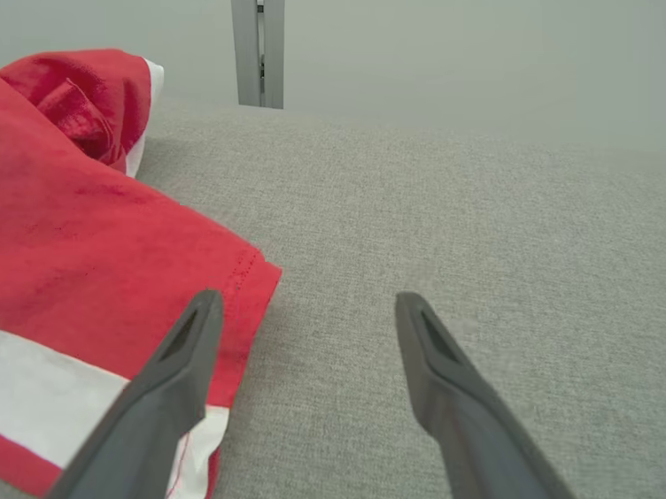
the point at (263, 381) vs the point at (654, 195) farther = the point at (654, 195)
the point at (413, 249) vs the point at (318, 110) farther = the point at (318, 110)
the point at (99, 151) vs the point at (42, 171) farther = the point at (99, 151)
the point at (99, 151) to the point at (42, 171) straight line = 4.9 cm
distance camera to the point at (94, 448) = 6.0 cm
